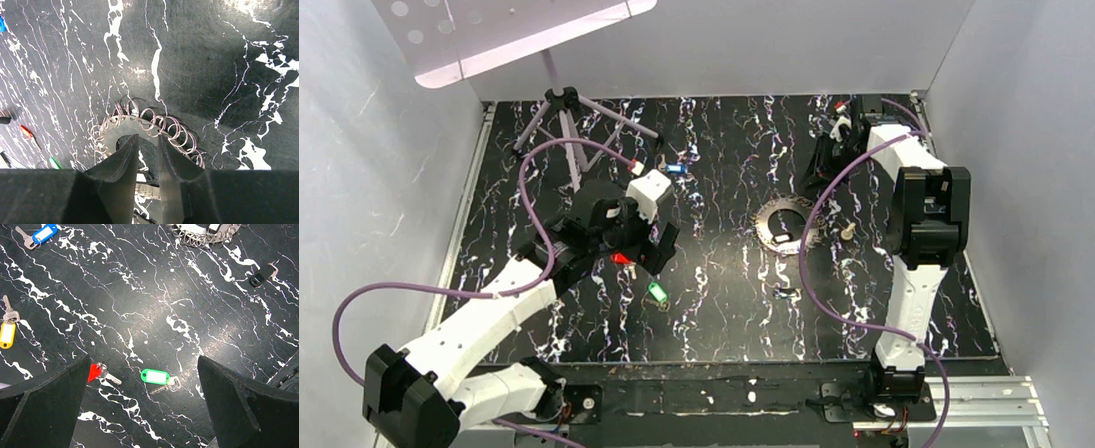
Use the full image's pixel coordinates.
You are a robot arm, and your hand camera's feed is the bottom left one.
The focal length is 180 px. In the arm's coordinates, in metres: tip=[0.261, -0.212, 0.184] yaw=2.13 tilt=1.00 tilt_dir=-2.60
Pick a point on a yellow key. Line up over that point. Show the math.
Yellow key: pixel (7, 335)
Going straight down, the gripper lands at: (142, 360)
Offset right in the picture ~ -0.230 m
Offset up in the picture ~ 0.041 m
Picture right, in the arm's axes = (cos(yaw), sin(yaw)) = (cos(2.13), sin(2.13)) = (-0.531, 0.848)
Picture up, in the arm's axes = (-sin(yaw), cos(yaw)) = (-0.848, -0.531)
Move = offset right * picture right + offset up * picture up = -0.230 * (-0.531, 0.848) + 0.041 * (-0.848, -0.531) = (0.087, -0.217) m
Target = tip + move = (0.261, -0.212) + (0.087, -0.217) = (0.348, -0.429) m
Length of the move = sqrt(0.087**2 + (-0.217)**2) = 0.234 m
Lined up to begin with (within 0.02 m)? 0.234 >= 0.02, so no
